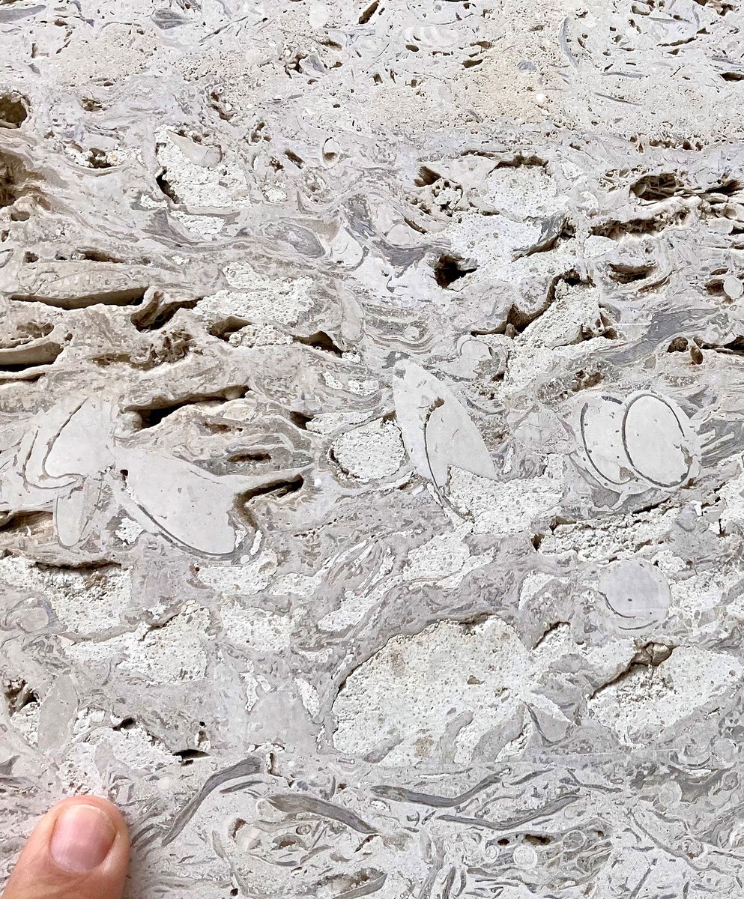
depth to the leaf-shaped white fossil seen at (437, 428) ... 15 centimetres
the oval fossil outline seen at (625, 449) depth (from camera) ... 15 centimetres
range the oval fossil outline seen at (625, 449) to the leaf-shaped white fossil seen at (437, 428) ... 4 centimetres
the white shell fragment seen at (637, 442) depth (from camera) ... 15 centimetres
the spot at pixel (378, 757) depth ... 14 centimetres
